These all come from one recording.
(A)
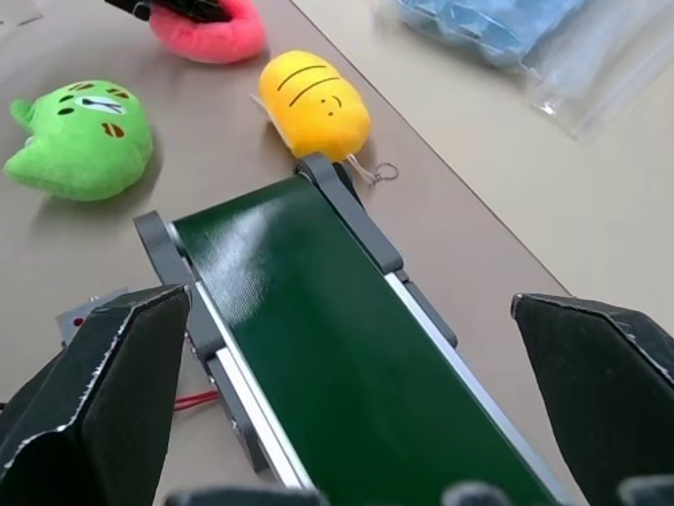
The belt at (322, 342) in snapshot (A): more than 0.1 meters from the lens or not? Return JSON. {"estimate": true}
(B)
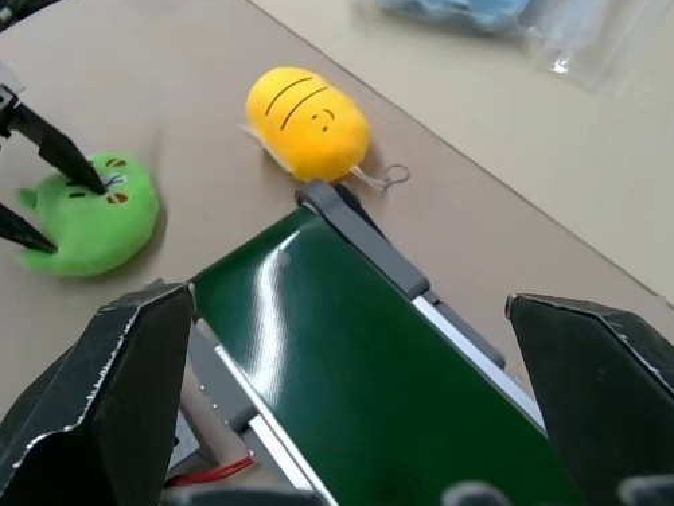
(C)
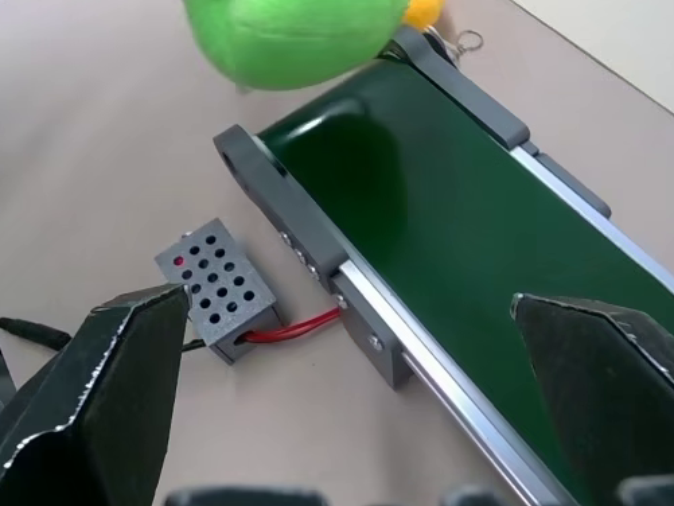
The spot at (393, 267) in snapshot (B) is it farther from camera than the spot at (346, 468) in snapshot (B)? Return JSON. {"estimate": true}
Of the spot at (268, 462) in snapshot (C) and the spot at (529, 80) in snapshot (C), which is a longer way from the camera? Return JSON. {"estimate": "spot at (529, 80) in snapshot (C)"}
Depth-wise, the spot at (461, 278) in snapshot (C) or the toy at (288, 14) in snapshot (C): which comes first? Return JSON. {"estimate": "toy at (288, 14) in snapshot (C)"}
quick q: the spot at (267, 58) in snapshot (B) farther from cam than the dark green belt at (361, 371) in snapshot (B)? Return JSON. {"estimate": true}
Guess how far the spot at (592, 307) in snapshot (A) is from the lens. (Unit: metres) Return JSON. {"estimate_m": 0.082}
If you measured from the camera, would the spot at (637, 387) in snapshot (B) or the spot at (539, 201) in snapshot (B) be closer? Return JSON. {"estimate": "spot at (637, 387) in snapshot (B)"}
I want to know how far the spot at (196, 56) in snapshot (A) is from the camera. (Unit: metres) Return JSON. {"estimate_m": 0.428}
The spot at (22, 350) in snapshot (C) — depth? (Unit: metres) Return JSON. {"estimate_m": 0.268}
